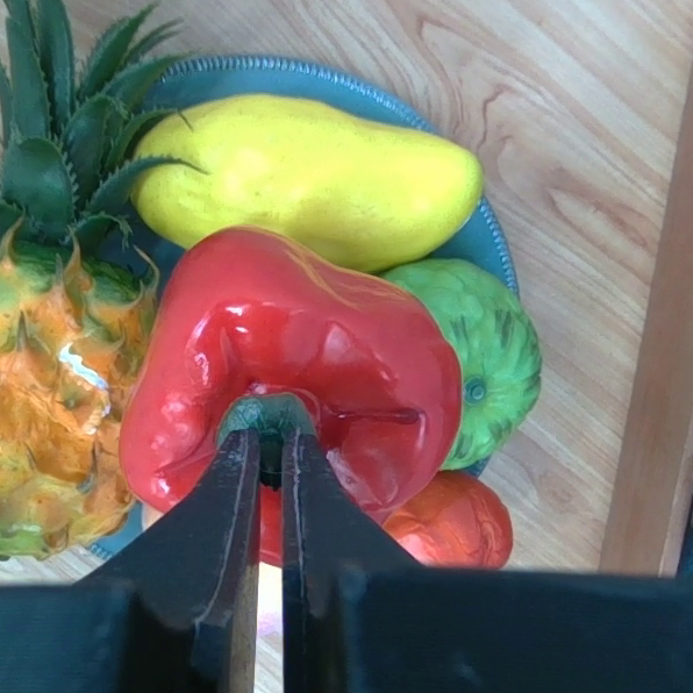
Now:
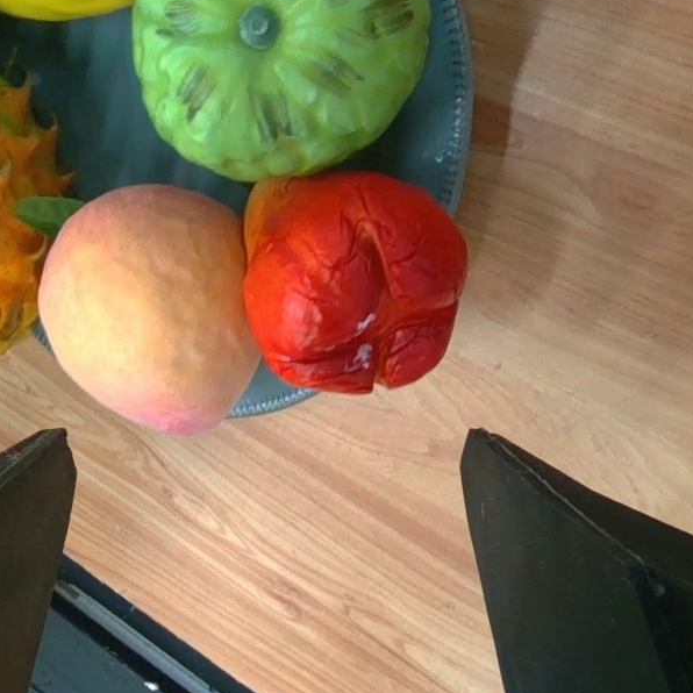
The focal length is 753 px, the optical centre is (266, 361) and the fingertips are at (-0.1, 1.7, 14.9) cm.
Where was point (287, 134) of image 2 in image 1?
[460, 458]
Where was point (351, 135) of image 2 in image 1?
[479, 460]
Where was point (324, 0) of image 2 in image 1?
[522, 391]
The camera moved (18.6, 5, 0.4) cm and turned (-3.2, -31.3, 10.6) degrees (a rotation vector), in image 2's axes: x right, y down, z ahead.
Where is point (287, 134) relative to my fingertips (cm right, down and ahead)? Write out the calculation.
Same point in image 1: (460, 458)
Lens distortion: small
Without the rotation = (460, 458) rotated by (3.2, 31.3, -10.6) degrees = (1053, 344)
Parallax in x = 1053 - 287 = 766 px
Pixels from centre = 1053 - 266 = 787 px
Depth = (focal length × move right - pixels from centre × move ahead) / parallax = (753 × 18.6 - 787 × 0.4) / 766 = (14005.8 - 314.8) / 766 = 13691 / 766 = 17.9 cm
Right of the camera = (x - centre x) × depth / focal length = (287 - 266) × 17.9 / 753 = 0.5 cm
Down from the camera = (y - centre y) × depth / focal length = (134 - 361) × 17.9 / 753 = -5.4 cm
From the fingertips = (right, down, depth) - fingertips = (0.5, -5.4, 17.9) - (-0.1, 1.7, 14.9) = (0.6, -7.1, 3.0) cm
If I closed now, would that point be between the fingertips? no
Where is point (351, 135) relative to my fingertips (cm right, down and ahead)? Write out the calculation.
Same point in image 1: (479, 460)
Lens distortion: small
Without the rotation = (479, 460) rotated by (3.2, 31.3, -10.6) degrees = (1090, 342)
Parallax in x = 1090 - 351 = 739 px
Pixels from centre = 1090 - 266 = 824 px
Depth = (focal length × move right - pixels from centre × move ahead) / parallax = (753 × 18.6 - 824 × 0.4) / 739 = (14005.8 - 329.6) / 739 = 13676.2 / 739 = 18.5 cm
Right of the camera = (x - centre x) × depth / focal length = (351 - 266) × 18.5 / 753 = 2.1 cm
Down from the camera = (y - centre y) × depth / focal length = (135 - 361) × 18.5 / 753 = -5.6 cm
From the fingertips = (right, down, depth) - fingertips = (2.1, -5.6, 18.5) - (-0.1, 1.7, 14.9) = (2.2, -7.3, 3.6) cm
If I closed now, would that point be between the fingertips? no
